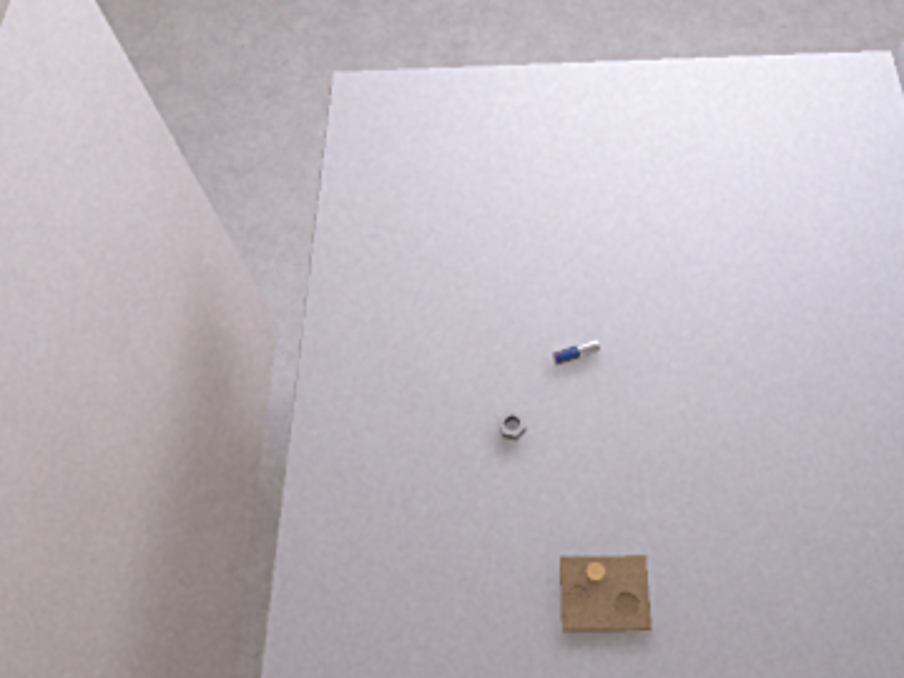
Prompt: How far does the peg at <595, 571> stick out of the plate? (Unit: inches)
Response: ~0.3 in.

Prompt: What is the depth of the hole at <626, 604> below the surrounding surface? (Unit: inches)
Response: ~0.2 in.

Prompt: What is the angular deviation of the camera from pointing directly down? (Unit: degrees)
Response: ~28°.

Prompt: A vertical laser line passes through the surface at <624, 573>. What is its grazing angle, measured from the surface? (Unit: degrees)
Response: ~90°.

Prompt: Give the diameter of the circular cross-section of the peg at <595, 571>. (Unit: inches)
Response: ~0.7 in.

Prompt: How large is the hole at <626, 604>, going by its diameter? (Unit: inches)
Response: ~0.9 in.

